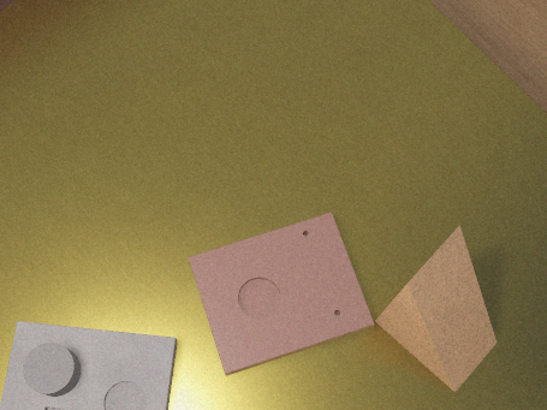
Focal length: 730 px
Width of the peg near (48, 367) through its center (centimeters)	4.0
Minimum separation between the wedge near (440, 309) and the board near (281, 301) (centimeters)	0.5
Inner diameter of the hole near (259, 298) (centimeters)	3.6
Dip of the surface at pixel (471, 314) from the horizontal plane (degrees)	58
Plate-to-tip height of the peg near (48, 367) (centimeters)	2.5
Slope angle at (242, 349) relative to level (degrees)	0
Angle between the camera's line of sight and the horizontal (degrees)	70
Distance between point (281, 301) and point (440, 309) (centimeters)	13.7
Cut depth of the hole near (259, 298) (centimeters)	0.6
